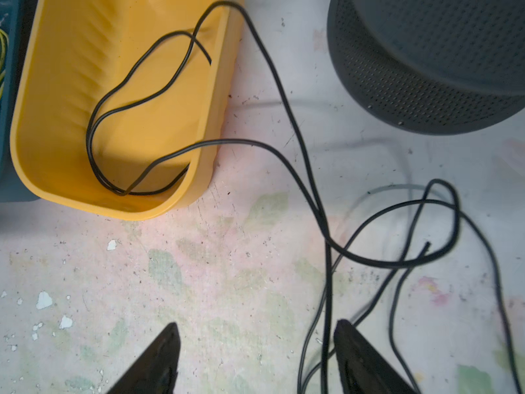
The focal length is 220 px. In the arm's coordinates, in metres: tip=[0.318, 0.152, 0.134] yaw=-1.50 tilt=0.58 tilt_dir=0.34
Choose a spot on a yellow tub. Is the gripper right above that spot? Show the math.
Yellow tub: at (91, 37)
Spot straight below the gripper: (273, 274)
Error right in the picture: about -0.175 m
Error up in the picture: about 0.218 m
Picture right, in the arm's axes = (cos(yaw), sin(yaw)) = (cos(-1.50), sin(-1.50)) = (0.071, -0.997)
Picture up, in the arm's axes = (-sin(yaw), cos(yaw)) = (0.997, 0.071)
Move = error right * picture right + error up * picture up = -0.175 * (0.071, -0.997) + 0.218 * (0.997, 0.071) = (0.205, 0.190) m
Goal = tip + move = (0.318, 0.152) + (0.205, 0.190) = (0.523, 0.342) m
Length of the move = sqrt(0.205^2 + 0.190^2) = 0.280 m
Lined up (within 0.02 m)? 0.280 >= 0.02, so no
